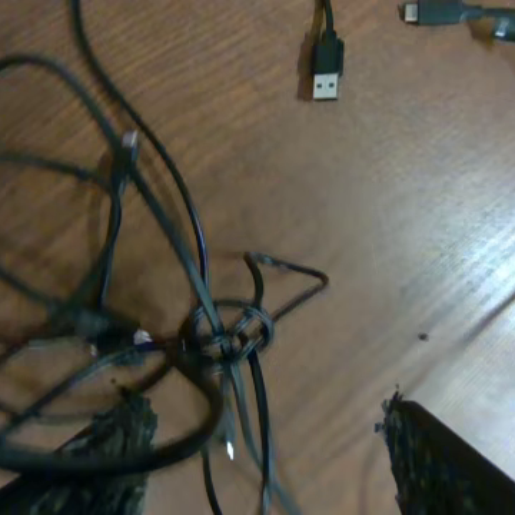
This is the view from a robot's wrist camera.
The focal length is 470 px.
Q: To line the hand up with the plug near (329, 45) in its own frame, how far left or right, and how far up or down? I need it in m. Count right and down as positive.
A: [0.024, -0.066]
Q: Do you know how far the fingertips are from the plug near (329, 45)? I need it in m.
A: 0.191
